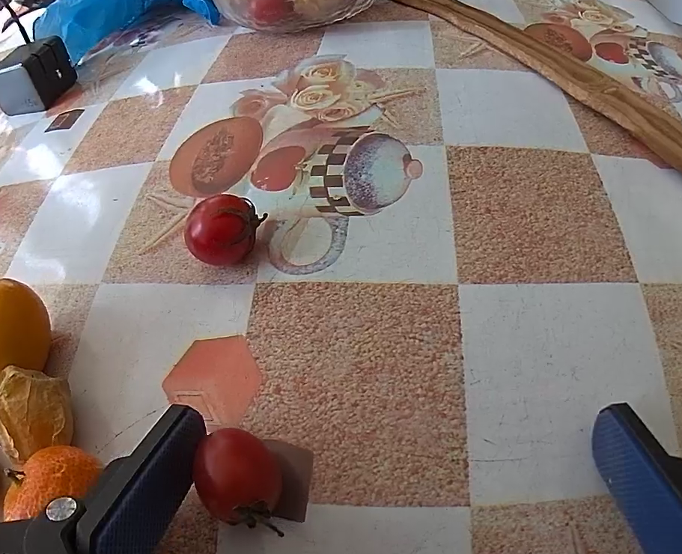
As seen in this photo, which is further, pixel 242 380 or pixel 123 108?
pixel 123 108

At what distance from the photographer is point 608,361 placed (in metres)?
0.115

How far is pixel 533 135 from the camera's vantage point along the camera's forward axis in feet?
0.574

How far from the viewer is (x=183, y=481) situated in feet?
0.321

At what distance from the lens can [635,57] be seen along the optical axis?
0.207 metres

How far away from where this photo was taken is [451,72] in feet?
0.685

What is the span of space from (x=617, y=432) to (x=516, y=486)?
0.095ft

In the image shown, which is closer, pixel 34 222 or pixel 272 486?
pixel 272 486

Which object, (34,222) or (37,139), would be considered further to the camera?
(37,139)

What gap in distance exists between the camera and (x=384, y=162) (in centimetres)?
17.3

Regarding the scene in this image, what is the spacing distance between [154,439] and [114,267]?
8.9cm

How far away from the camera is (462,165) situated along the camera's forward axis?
0.550 feet

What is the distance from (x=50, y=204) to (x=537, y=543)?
0.769 feet

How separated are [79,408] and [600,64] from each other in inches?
11.38

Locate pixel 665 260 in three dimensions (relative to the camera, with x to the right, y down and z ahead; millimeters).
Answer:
(112, -6, 132)

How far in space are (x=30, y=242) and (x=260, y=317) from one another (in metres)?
0.128

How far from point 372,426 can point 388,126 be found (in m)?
0.126

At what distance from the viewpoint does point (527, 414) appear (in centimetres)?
11.1

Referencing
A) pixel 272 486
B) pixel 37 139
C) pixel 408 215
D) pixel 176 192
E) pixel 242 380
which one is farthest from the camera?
pixel 37 139

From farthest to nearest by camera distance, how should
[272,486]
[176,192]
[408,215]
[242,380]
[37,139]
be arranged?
[37,139], [176,192], [408,215], [242,380], [272,486]

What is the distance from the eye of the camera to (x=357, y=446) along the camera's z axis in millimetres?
113

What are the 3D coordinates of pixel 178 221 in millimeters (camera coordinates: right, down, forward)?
(-63, -21, 169)

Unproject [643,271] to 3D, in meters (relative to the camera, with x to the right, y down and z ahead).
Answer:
(0.101, -0.002, 0.131)
